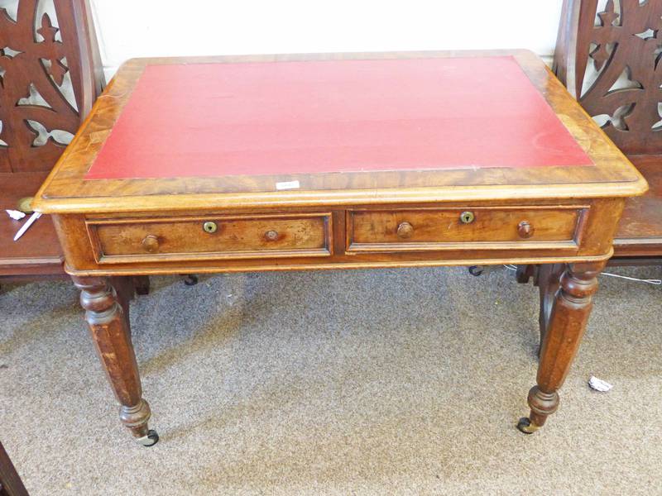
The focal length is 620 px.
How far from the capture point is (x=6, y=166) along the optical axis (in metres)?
1.76

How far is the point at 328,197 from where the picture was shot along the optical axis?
3.70ft

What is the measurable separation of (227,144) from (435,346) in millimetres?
932

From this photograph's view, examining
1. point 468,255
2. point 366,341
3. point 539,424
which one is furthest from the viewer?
point 366,341

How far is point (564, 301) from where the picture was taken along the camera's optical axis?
4.39 feet

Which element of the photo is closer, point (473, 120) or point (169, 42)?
point (473, 120)

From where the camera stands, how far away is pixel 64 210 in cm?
111

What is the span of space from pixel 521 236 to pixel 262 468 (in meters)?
0.85

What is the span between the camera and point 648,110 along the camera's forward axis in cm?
173

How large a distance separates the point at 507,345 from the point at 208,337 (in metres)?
0.91

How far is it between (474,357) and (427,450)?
1.21ft

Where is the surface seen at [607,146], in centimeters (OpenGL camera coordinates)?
(56, 20, -124)

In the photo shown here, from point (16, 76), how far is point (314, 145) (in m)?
0.92

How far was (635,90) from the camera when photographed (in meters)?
1.71

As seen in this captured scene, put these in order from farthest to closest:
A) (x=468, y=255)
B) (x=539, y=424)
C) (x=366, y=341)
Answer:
(x=366, y=341) → (x=539, y=424) → (x=468, y=255)

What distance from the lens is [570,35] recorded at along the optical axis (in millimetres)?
1601

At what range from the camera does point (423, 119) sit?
136 centimetres

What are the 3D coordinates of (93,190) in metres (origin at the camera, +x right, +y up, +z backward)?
(-0.44, 0.11, -1.14)

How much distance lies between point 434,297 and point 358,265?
84cm

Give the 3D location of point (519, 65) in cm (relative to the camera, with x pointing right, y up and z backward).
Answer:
(49, 48, -161)

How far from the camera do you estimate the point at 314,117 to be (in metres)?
1.38

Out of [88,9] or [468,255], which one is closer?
[468,255]

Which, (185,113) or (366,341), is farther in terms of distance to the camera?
(366,341)
